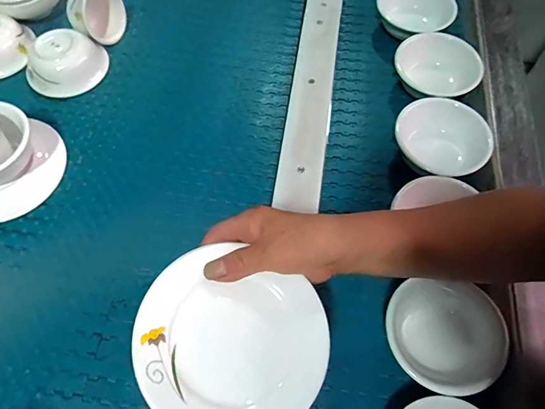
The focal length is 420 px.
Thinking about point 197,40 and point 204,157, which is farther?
point 197,40

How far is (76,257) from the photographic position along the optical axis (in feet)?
1.55

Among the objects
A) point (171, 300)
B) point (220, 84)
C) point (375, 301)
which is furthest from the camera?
point (220, 84)

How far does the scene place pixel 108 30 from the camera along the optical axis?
614 millimetres

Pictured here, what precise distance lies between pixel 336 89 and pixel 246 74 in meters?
0.13

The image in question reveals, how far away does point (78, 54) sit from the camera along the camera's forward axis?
1.891 ft

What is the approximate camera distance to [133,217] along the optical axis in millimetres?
497

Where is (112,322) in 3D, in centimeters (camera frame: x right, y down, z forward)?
(-16.9, 12.5, 43.9)

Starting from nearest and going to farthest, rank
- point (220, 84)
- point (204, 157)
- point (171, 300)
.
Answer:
1. point (171, 300)
2. point (204, 157)
3. point (220, 84)

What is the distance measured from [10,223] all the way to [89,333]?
0.17m

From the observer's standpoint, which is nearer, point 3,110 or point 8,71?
point 3,110

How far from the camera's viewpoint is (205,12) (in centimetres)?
65.8

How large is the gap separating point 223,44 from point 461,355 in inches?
20.37

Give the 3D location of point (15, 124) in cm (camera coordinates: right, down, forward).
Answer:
(-30.8, -9.5, 49.9)

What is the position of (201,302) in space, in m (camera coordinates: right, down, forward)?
(-0.057, 0.078, 0.332)

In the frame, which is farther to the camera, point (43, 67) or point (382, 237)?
point (43, 67)

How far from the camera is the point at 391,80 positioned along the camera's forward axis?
0.59m

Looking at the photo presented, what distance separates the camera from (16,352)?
427 mm

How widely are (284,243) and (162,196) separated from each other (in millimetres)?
244

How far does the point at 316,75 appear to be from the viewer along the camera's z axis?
0.59 m

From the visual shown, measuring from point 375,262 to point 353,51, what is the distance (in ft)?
1.32

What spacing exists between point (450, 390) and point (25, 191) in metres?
0.51

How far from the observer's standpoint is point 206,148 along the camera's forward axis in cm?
54.7
